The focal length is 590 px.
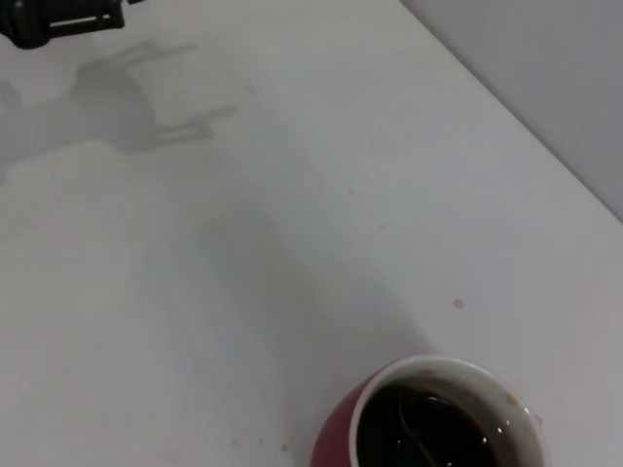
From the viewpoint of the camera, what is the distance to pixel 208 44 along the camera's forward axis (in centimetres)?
45.9

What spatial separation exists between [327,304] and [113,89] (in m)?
0.218

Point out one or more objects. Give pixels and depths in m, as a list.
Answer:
- spoon (416, 437): 0.278 m
- cup (336, 443): 0.247 m

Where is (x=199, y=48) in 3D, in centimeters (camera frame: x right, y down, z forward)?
(-9.1, -14.3, 45.5)

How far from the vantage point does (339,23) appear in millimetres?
496

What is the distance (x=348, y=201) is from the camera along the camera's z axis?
0.395 m

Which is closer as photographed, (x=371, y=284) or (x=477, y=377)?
(x=477, y=377)

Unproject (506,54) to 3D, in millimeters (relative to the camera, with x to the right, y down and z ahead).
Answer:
(140, -133, 440)

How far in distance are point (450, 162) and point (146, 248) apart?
22.0cm

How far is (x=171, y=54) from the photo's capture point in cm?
44.6

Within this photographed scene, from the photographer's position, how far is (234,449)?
0.298 metres

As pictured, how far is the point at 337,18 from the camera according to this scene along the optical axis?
1.638ft

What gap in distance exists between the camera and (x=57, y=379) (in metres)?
0.304

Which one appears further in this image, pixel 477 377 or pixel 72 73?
pixel 72 73

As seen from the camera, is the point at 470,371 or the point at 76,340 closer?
the point at 470,371

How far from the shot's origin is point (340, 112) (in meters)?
0.440

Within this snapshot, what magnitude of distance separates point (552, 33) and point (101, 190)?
312mm

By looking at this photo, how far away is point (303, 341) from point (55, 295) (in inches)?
5.48
